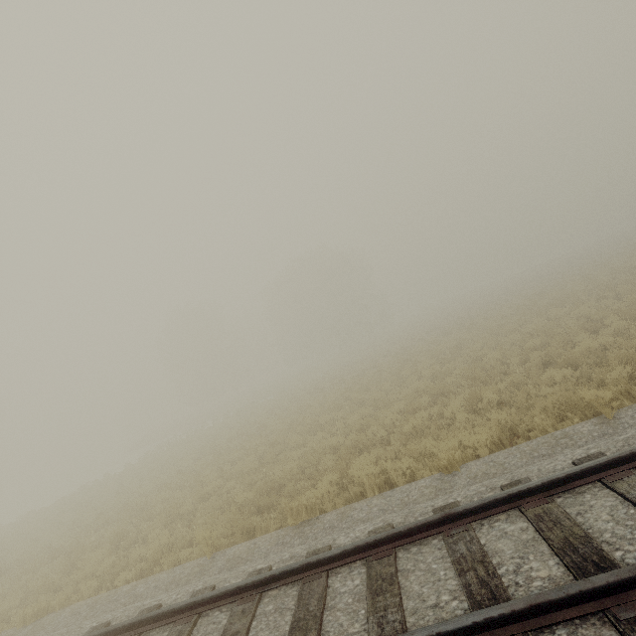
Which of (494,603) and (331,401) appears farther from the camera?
(331,401)

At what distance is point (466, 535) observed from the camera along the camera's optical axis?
417 cm

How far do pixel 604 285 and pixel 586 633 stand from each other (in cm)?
1901

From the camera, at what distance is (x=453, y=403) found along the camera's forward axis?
9742 millimetres

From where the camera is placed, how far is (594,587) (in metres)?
2.78

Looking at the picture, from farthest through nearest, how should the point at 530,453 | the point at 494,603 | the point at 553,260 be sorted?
1. the point at 553,260
2. the point at 530,453
3. the point at 494,603

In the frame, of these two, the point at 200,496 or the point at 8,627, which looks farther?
the point at 200,496

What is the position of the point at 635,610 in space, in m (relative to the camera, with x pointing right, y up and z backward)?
(2.64, -2.43, -2.64)

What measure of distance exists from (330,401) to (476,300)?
2852cm

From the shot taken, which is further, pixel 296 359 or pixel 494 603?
pixel 296 359

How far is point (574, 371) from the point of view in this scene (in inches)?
349

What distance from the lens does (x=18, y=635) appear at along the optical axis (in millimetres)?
6988

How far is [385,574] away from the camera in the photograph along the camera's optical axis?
410cm

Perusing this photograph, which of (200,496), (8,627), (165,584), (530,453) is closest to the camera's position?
(530,453)

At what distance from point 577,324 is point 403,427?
8.92 m

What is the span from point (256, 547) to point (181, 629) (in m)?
1.88

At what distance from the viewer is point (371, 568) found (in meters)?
4.30

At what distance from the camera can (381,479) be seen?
702 centimetres

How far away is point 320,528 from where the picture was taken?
6105 millimetres
